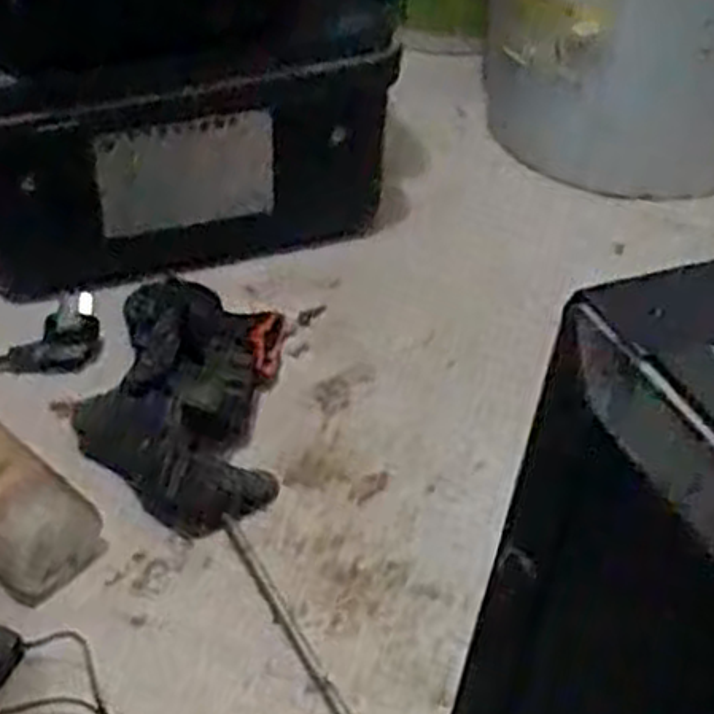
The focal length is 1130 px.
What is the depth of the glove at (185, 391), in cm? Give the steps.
Edge pixels: (173, 277), (173, 532)
Real span ≈ 15.7 cm
Span in the image = 532 − 277 = 255 px
Distance = focal length × real span / span in the image = 1130 × 15.7 / 255 = 69.6 cm
